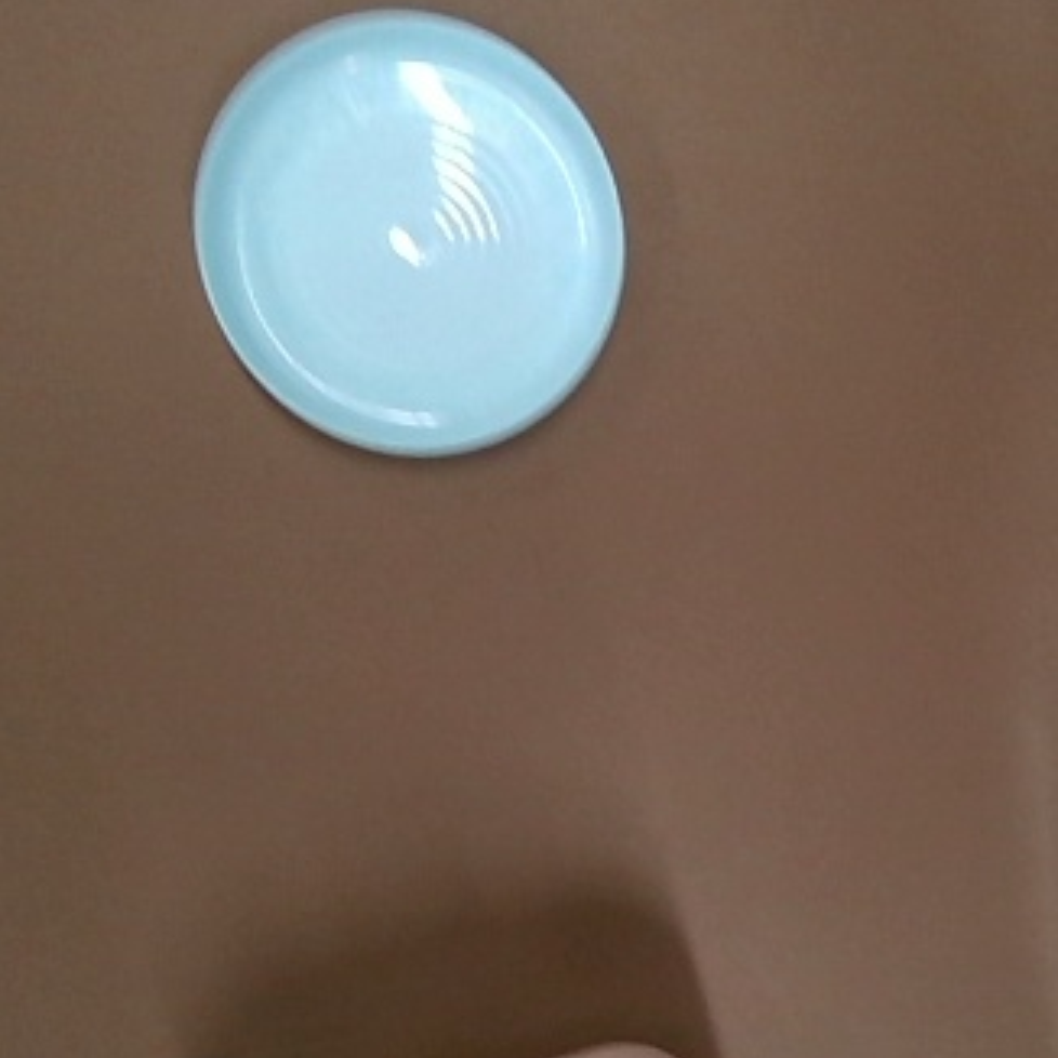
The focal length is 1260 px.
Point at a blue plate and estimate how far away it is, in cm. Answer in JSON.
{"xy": [404, 199], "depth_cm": 56.1}
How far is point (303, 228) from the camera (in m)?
0.56
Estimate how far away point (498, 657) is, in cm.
61.3
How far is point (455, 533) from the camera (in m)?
0.60
